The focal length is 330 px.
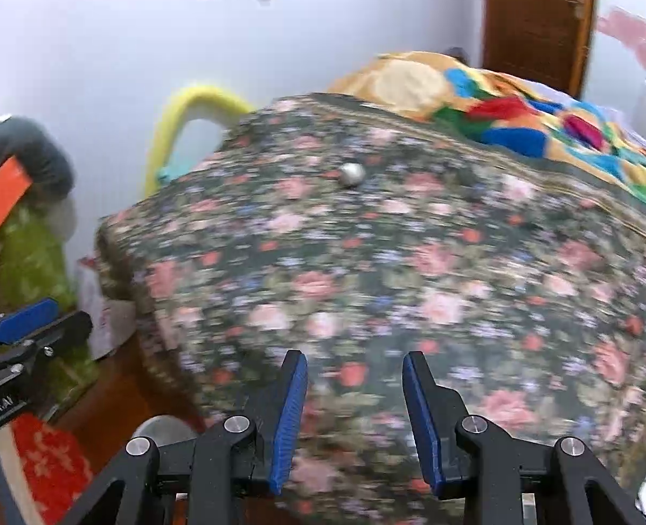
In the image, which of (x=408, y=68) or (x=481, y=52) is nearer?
(x=408, y=68)

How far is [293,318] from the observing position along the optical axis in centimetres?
38.0

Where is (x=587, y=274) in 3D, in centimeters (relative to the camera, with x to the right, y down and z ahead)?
(35.6, 1.1, 34.5)

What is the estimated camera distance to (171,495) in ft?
0.21

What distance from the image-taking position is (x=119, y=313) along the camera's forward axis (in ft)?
3.00

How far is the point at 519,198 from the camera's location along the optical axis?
1.433 ft

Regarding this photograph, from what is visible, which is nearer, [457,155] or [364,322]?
[364,322]

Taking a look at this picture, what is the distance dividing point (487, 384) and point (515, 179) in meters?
0.33

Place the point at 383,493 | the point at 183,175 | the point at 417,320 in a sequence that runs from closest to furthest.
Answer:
1. the point at 383,493
2. the point at 417,320
3. the point at 183,175

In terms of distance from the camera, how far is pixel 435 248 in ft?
1.39

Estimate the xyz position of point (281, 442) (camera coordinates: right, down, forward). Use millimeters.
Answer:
(-12, 46, 77)

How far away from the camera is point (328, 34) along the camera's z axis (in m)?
1.31

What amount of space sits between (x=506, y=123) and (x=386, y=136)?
24.3 centimetres

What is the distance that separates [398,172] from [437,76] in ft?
1.11

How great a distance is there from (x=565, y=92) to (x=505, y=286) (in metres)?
2.52

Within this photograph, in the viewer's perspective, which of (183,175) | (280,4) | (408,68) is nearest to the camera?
(183,175)

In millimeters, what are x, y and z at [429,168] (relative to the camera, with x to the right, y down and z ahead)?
(174, -158, 517)

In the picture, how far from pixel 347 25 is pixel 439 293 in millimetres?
1561

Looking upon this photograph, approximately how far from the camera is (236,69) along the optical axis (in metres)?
1.13

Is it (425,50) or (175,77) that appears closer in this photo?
(175,77)

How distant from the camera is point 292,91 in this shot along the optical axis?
137.6 centimetres

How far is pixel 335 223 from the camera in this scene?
1.608 ft

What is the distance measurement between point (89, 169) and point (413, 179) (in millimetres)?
1055
